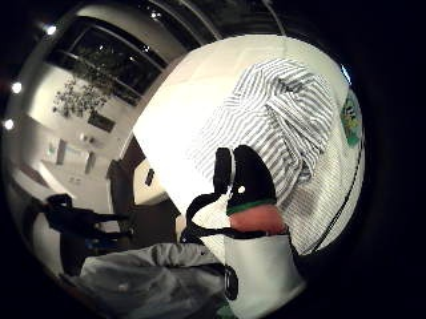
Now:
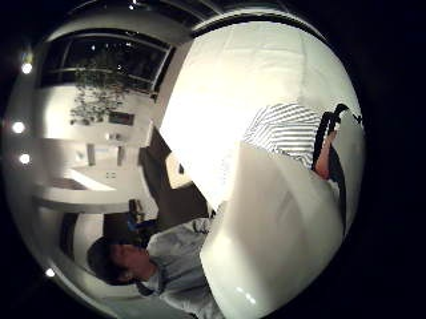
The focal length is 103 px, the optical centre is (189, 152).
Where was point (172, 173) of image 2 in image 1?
[138, 186]
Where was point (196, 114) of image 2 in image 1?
[175, 102]
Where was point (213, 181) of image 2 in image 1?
[185, 168]
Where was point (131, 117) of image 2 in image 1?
[111, 124]
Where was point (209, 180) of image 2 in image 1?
[179, 167]
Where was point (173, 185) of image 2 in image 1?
[138, 200]
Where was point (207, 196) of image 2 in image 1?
[173, 193]
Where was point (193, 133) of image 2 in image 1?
[168, 119]
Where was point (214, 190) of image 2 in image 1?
[185, 182]
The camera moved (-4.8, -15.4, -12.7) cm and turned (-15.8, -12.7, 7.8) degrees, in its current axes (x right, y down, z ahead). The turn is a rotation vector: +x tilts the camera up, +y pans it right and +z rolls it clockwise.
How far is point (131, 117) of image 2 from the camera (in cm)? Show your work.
Match in image 1: (111, 124)
Lens distortion: too large to triangulate
Depth by eye ≈ 244.2 cm
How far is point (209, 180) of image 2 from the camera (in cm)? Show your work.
Match in image 1: (179, 167)
Lens distortion: small
Without the rotation = (179, 167) rotated by (15.8, 12.7, -7.8) degrees = (202, 138)
Parallax in y = 138 - 180 = -42 px
Pixels from centre = 138 - 152 = -14 px
Depth = (focal length * move down - pixels from centre * move ahead) / parallax = (103 * (-15.4) - (-14) * (-12.7)) / (-42) = (-1586.2 - 177.8) / (-42) = -1764 / (-42) = 42.0 cm
